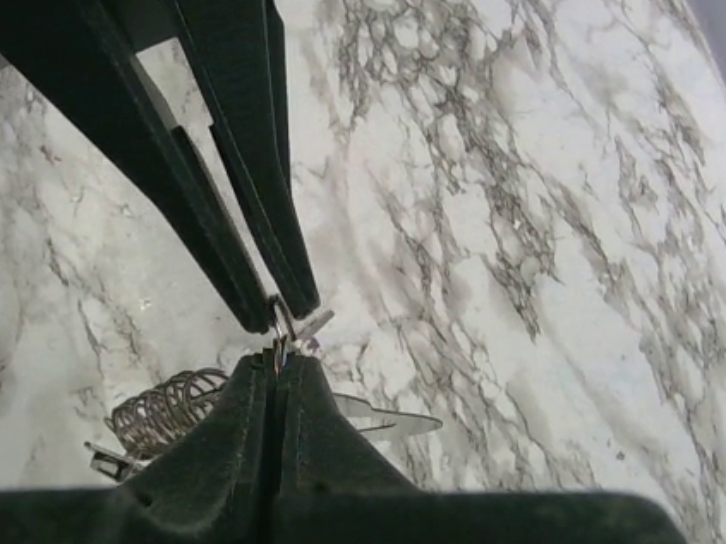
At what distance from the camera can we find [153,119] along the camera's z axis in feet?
0.40

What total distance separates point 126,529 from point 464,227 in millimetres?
477

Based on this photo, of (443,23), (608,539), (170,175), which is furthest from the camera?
(443,23)

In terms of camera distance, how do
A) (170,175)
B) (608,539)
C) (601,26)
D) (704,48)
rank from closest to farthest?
(608,539), (170,175), (601,26), (704,48)

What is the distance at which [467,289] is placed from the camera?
0.49m

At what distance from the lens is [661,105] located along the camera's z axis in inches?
25.23

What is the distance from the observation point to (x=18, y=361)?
1.157 feet

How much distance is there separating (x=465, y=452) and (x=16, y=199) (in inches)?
12.65

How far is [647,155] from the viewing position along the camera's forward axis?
611mm

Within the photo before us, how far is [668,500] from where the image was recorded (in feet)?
1.65

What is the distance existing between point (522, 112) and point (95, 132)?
49.3 centimetres

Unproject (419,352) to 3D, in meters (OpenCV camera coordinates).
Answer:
(0.037, 0.054, 0.456)

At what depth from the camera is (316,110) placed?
0.48m

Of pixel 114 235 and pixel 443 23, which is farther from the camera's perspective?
pixel 443 23

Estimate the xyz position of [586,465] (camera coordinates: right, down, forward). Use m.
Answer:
(0.157, 0.137, 0.482)

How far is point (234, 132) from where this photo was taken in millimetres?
127

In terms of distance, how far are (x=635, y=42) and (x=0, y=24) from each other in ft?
2.17

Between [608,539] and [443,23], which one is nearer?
[608,539]

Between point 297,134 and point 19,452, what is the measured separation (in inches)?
10.53

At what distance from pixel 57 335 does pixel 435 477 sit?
0.809 feet

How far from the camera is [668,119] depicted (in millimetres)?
639

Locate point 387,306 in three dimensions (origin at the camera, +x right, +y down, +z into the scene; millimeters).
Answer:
(16, 23, 457)

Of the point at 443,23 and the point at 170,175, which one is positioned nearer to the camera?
the point at 170,175
